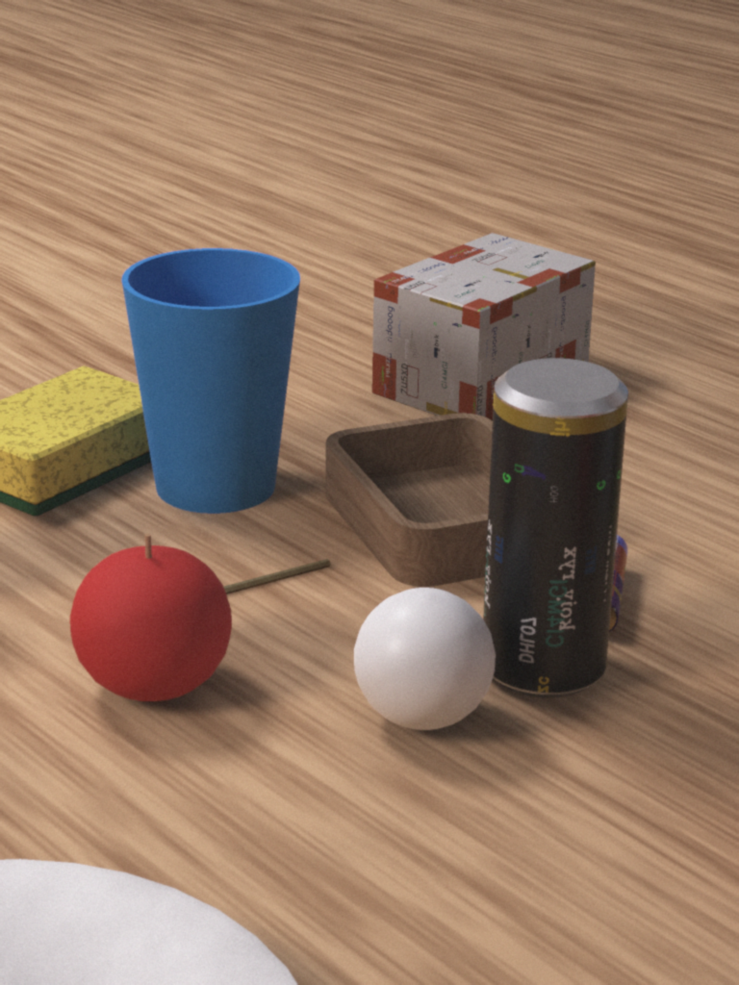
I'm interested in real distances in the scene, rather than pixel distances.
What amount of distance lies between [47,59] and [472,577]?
1033 mm

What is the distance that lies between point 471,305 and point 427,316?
0.03 metres

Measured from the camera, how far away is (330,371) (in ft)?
3.70

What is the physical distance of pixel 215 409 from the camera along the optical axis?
0.93 meters

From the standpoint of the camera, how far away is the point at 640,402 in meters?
1.09

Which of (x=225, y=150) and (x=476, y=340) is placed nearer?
(x=476, y=340)

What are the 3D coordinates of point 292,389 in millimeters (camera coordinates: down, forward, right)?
(-58, 1103, -44)

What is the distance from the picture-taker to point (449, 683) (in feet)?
2.49

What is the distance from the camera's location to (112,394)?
1.01 metres

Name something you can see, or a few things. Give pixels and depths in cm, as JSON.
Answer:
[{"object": "sponge", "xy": [69, 439], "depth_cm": 96.0}, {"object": "tray", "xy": [421, 489], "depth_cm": 98.3}]

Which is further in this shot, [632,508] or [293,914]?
[632,508]

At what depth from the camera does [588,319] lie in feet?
3.65

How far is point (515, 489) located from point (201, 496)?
0.23 metres

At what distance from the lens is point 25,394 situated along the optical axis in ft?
3.31

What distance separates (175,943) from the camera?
2.121ft

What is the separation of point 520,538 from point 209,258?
27.5 centimetres

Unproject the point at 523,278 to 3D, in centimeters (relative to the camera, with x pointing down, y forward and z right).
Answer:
(-11.7, 107.2, 8.5)

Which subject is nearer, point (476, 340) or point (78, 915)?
point (78, 915)
